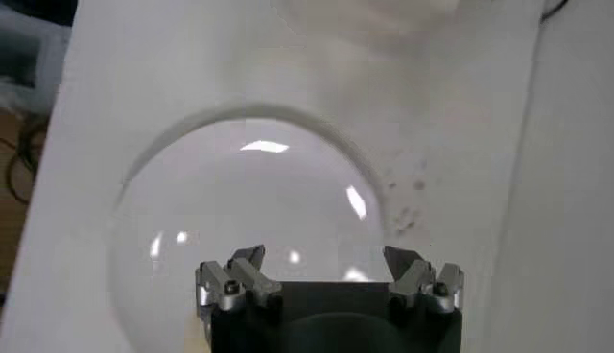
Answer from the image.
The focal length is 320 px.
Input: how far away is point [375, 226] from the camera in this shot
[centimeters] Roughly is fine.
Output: ~40 cm.
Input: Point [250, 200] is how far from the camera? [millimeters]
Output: ~377 mm.
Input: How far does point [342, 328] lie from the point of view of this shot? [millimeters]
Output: ~130 mm.
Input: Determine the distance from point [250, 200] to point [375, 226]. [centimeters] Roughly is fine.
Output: ~16 cm.
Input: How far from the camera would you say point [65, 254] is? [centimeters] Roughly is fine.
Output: ~34 cm.
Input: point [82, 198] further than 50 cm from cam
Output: Nope.
